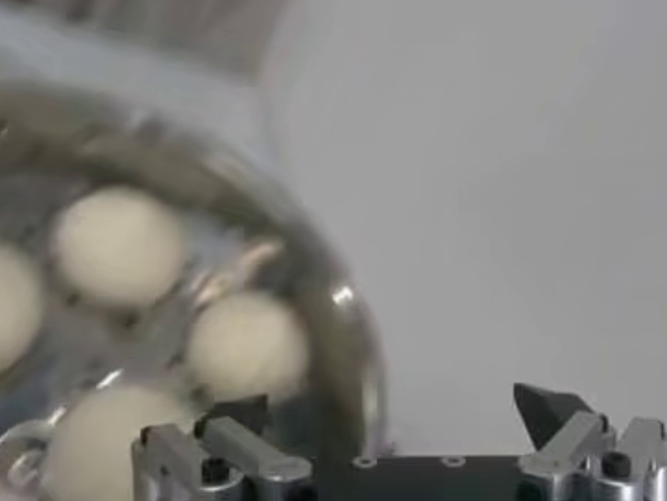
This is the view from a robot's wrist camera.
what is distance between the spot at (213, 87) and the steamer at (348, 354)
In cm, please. approximately 57.9 centimetres
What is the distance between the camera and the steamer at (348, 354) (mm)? approximately 372 millimetres
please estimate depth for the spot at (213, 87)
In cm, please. approximately 84.6 centimetres
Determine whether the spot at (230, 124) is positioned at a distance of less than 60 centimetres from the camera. no
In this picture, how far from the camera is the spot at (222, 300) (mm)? approximately 383 millimetres
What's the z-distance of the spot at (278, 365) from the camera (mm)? approximately 351 millimetres
